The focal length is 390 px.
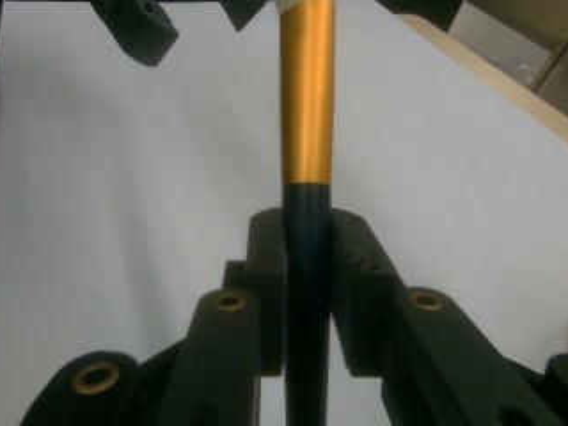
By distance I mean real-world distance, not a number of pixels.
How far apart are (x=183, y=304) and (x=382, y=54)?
0.392 meters

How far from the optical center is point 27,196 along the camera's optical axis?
0.241 m

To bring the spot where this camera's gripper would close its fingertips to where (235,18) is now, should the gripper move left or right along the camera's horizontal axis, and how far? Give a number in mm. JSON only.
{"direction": "left", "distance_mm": 26}

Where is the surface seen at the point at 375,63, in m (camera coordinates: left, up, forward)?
(-0.104, 0.172, 0.447)

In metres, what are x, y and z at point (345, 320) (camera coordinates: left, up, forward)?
(-0.012, -0.021, 0.075)

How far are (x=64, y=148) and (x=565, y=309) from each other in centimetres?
35.7

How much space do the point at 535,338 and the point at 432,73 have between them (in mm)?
321

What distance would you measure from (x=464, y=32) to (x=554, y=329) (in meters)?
2.518

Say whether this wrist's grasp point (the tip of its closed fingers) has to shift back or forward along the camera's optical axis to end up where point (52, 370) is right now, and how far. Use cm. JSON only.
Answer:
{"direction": "forward", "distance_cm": 6.4}

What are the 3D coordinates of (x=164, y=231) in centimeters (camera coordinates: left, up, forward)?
(7.6, -1.2, 24.0)

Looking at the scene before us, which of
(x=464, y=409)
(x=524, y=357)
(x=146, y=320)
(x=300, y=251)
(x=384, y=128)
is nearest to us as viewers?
(x=464, y=409)

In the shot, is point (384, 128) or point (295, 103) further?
point (384, 128)

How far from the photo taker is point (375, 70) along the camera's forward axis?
0.436 meters

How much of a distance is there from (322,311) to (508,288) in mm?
222

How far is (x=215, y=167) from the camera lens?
0.941ft

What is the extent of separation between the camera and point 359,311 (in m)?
0.071

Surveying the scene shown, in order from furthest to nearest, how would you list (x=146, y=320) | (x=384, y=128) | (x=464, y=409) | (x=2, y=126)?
(x=384, y=128) → (x=2, y=126) → (x=146, y=320) → (x=464, y=409)

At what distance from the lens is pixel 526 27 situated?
158.1cm

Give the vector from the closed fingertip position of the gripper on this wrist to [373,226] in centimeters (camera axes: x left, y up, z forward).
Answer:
(-5.9, -0.3, 16.1)

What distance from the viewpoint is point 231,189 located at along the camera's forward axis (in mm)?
275

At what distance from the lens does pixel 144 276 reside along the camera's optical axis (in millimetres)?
218

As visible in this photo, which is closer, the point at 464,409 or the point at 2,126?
the point at 464,409

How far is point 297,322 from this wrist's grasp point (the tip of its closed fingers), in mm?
34

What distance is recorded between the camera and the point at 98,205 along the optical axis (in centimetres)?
24.5

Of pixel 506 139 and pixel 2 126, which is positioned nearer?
pixel 2 126

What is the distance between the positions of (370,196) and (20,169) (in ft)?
0.815

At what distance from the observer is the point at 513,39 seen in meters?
2.106
